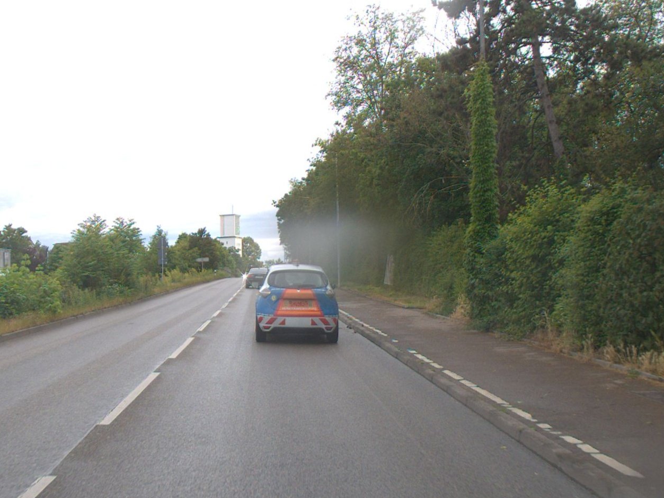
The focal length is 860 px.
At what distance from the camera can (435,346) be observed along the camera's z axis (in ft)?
50.9

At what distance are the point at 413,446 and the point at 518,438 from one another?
1.11 meters

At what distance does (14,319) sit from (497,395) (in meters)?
13.2

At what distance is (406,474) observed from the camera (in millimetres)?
6522

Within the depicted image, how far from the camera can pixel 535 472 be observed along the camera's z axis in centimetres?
669

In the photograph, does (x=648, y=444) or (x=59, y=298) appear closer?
(x=648, y=444)

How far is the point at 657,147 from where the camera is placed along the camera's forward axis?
26882mm

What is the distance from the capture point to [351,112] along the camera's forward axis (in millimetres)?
45794

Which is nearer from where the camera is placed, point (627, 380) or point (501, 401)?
point (501, 401)

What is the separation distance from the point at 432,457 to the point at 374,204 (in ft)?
109

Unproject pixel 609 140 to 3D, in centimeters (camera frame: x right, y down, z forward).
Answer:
(816, -304, 2598)

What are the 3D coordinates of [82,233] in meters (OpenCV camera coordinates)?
(-9.44, -0.55, 31.83)

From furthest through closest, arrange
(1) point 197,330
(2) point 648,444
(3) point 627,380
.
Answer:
(1) point 197,330 > (3) point 627,380 > (2) point 648,444

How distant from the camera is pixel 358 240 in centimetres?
5974

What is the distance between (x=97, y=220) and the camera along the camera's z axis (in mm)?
34624

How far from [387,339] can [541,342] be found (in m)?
3.24

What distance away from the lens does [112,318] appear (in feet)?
82.8

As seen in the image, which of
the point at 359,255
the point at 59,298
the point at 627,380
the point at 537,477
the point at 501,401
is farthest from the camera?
the point at 359,255

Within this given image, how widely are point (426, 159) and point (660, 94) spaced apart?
31.8ft

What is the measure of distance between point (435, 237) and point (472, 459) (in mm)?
25560

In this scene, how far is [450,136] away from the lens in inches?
1373

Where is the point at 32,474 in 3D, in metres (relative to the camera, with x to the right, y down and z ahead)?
(-2.17, 1.56, 6.06)

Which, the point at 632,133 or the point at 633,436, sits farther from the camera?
the point at 632,133
